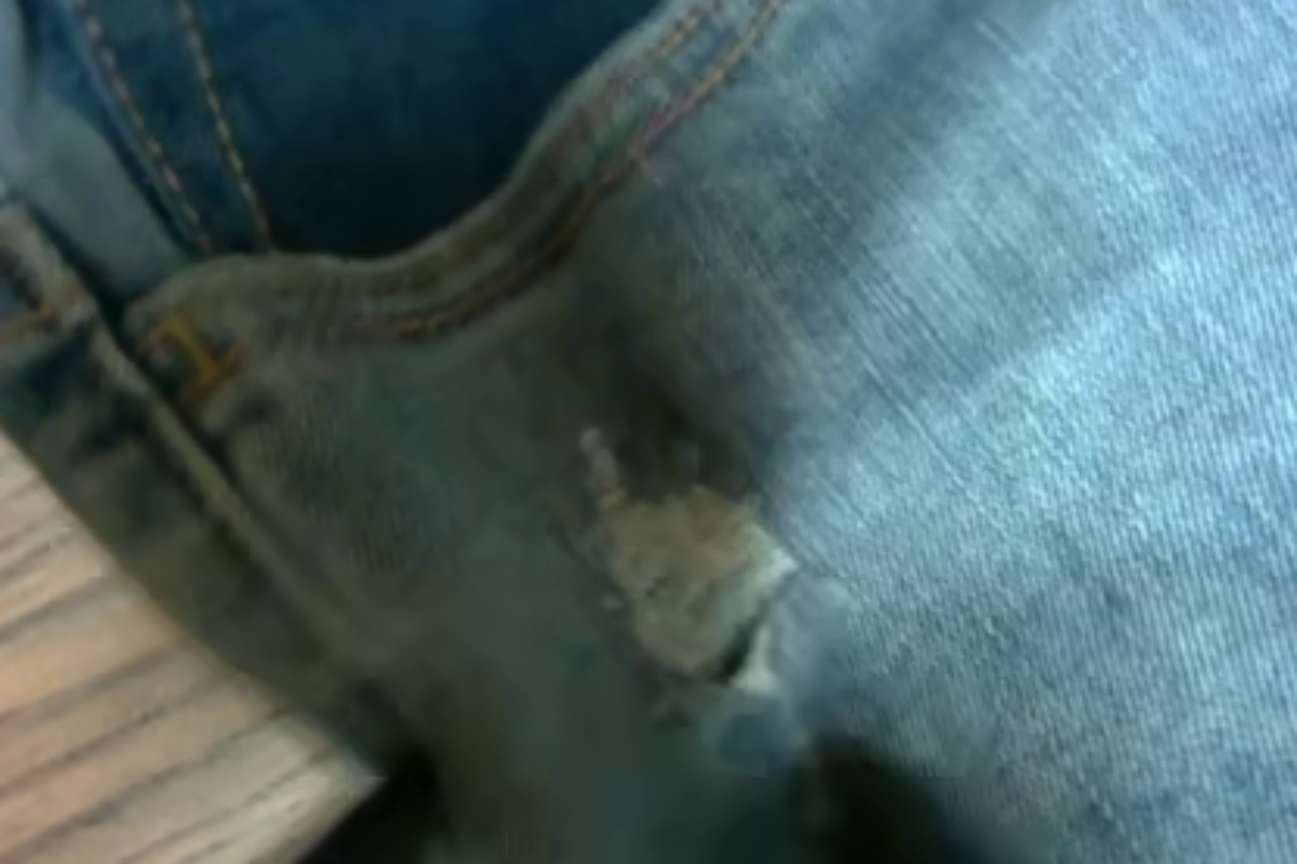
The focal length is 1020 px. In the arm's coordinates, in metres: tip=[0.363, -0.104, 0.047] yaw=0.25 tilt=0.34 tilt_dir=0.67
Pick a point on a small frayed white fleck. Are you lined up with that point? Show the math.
Small frayed white fleck: pixel (681, 572)
Where the gripper would land: (604, 740)
Offset right in the image ~ 0.008 m
Offset up in the image ~ 0.016 m
Image right, in the arm's axes = (cos(yaw), sin(yaw)) = (cos(0.25), sin(0.25)) = (0.969, 0.247)
Image up, in the arm's axes = (-sin(yaw), cos(yaw)) = (-0.247, 0.969)
Move = offset right * image right + offset up * image up = 0.008 * (0.969, 0.247) + 0.016 * (-0.247, 0.969) = (0.004, 0.017) m
New position = tip + move = (0.363, -0.104) + (0.004, 0.017) = (0.367, -0.087) m
Distance to move = sqrt(0.004**2 + 0.017**2) = 0.017 m
Lined up (within 0.02 m)? 0.017 < 0.02, so yes
